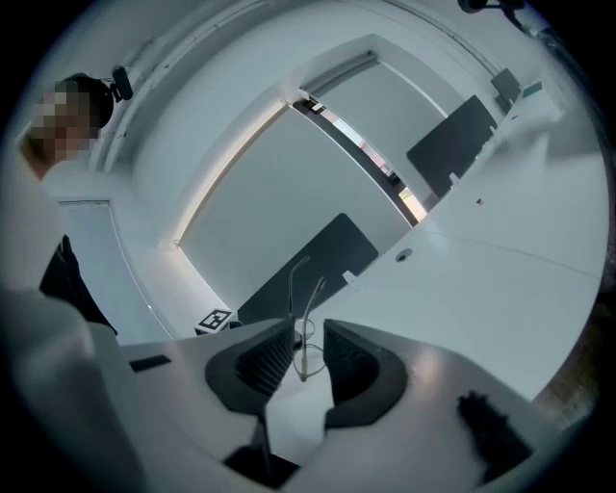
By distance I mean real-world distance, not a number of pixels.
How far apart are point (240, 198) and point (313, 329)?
0.770 m

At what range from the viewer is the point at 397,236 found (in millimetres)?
721

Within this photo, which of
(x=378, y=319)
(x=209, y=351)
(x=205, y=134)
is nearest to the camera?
(x=209, y=351)

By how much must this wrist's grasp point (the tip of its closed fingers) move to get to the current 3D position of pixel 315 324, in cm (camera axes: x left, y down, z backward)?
(-2.6, 25.9, -42.5)

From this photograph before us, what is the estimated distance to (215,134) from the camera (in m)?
0.590

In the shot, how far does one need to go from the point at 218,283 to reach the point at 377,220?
1.053 m

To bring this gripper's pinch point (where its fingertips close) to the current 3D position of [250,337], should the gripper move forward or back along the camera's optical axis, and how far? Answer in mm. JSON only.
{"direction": "back", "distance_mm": 37}

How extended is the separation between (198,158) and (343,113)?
87.3 cm

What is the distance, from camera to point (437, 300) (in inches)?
8.96

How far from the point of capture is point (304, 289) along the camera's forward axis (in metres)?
0.618

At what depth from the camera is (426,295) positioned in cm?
26.1

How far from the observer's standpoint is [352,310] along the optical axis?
1.436ft

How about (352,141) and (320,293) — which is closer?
(320,293)

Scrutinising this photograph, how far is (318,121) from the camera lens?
725mm

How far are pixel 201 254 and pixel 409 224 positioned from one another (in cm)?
129.6

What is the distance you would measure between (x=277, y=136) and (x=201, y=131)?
1.509 ft

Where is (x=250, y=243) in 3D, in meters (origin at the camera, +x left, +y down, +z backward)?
(0.341, -0.015, -0.798)

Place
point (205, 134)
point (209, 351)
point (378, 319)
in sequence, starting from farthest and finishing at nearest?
point (205, 134) > point (378, 319) > point (209, 351)

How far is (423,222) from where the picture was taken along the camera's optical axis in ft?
1.643

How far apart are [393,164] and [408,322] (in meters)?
0.804

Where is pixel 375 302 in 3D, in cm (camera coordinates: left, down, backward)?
(-18.8, 16.4, -38.1)

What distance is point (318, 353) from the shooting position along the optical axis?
0.373 m

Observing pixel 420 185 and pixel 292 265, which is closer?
pixel 292 265

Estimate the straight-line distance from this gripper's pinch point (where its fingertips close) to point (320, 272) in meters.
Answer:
0.498

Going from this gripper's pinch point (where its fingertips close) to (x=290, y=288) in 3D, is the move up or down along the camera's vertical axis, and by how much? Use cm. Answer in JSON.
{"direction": "down", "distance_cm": 13.1}

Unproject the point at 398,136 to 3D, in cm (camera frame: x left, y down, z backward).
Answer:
(-52.5, -65.0, -66.1)
